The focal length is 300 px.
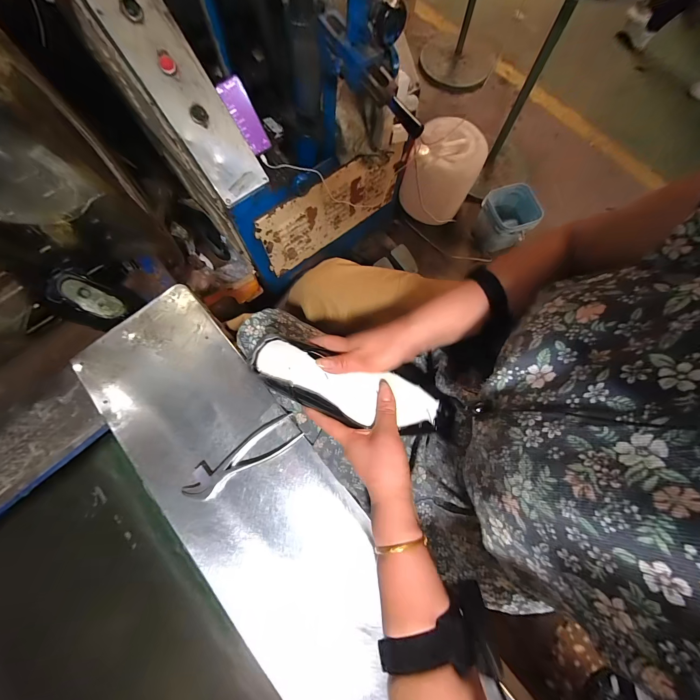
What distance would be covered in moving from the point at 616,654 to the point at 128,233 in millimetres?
944

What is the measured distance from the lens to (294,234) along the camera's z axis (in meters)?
0.968

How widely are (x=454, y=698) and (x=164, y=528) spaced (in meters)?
0.411

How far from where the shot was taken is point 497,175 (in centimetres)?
155.6

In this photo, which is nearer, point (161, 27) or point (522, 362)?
point (522, 362)

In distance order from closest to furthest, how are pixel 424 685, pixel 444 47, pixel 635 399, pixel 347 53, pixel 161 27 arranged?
pixel 635 399, pixel 424 685, pixel 347 53, pixel 161 27, pixel 444 47

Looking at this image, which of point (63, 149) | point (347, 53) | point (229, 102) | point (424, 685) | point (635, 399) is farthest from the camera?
point (229, 102)

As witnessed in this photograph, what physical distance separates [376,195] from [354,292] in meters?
0.768

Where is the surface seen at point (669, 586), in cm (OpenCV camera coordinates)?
(14.1, 10.4, 13.3)

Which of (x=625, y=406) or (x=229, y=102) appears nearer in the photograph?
(x=625, y=406)

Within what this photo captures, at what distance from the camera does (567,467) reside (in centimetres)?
18.1

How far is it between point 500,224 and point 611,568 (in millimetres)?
1445

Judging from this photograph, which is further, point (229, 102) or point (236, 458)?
point (229, 102)

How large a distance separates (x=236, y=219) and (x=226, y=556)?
743mm

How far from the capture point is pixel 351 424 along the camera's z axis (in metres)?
0.356

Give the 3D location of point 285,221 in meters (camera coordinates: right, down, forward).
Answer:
(-0.190, -0.381, 0.893)

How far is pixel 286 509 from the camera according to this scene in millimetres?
449

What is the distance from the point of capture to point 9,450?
1.566 feet

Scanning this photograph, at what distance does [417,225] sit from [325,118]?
0.785 m

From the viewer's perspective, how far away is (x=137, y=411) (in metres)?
0.474

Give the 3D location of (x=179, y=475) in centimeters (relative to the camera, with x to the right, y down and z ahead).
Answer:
(-25.7, 18.9, 45.7)

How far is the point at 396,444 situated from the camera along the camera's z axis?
32.1 cm

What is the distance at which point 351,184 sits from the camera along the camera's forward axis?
0.968 meters
